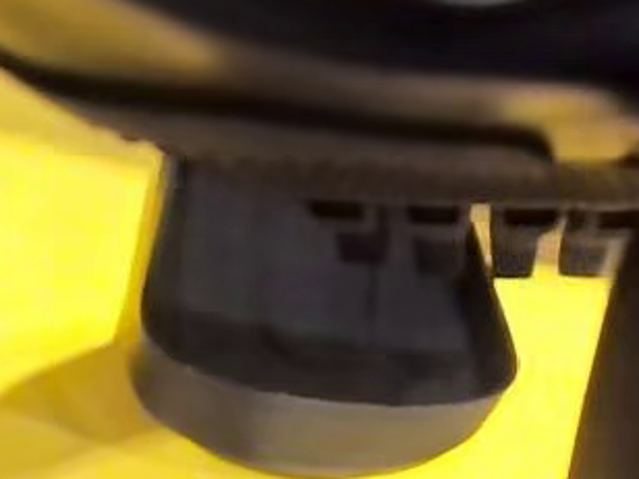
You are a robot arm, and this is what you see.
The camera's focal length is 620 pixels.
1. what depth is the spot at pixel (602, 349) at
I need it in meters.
It's 0.065 m away.
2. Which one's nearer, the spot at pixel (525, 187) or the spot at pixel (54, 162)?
Looks like the spot at pixel (525, 187).
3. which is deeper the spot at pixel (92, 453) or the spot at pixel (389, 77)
The spot at pixel (92, 453) is deeper.
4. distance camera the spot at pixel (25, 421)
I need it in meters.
I'd say 0.219 m.
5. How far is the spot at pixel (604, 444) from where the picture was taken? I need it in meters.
Somewhere near 0.061 m.
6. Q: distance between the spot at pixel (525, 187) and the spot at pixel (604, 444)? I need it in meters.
Roughly 0.031 m.
